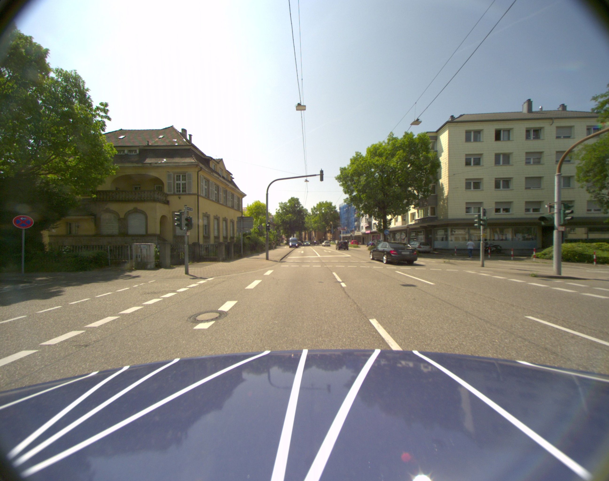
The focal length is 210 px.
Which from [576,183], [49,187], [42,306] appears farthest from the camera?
[576,183]

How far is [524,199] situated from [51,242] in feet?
158

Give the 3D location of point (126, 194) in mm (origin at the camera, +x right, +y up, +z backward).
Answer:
(-15572, 4213, -18641)

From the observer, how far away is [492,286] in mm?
8304

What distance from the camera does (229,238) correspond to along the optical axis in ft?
91.7

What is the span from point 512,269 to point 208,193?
87.4 feet

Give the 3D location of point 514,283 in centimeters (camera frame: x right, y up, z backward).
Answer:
(856, -168, -876)

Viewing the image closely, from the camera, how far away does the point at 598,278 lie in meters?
11.3

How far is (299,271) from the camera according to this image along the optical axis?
11.9 metres

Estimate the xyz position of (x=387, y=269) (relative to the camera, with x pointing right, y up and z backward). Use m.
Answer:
(5.07, -1.63, -13.32)

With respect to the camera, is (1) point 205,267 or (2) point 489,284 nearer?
(2) point 489,284

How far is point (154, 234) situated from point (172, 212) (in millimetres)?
2634

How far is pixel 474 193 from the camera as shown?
82.2ft

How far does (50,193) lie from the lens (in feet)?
38.7

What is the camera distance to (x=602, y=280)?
10676 millimetres

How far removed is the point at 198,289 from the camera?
7885 millimetres

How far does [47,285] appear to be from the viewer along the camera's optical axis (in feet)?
30.1

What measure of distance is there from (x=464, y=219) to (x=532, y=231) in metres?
8.23

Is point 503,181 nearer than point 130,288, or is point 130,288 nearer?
point 130,288

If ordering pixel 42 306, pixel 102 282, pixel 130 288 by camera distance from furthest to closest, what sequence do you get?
pixel 102 282
pixel 130 288
pixel 42 306

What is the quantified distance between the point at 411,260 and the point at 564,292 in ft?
17.4

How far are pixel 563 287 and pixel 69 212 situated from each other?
24465 millimetres

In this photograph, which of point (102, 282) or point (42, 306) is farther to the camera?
point (102, 282)
